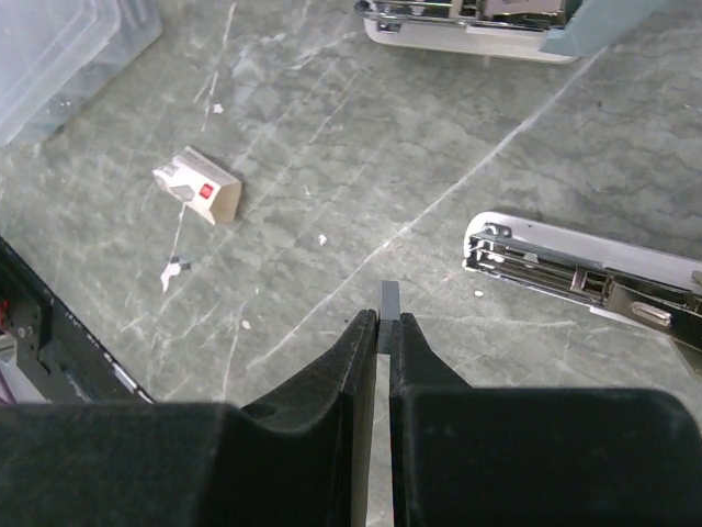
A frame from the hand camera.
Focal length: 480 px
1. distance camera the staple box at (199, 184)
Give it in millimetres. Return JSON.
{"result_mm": 306}
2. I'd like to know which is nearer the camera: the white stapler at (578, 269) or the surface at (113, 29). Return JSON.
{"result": "white stapler at (578, 269)"}
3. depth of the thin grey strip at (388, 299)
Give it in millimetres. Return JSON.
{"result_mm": 151}
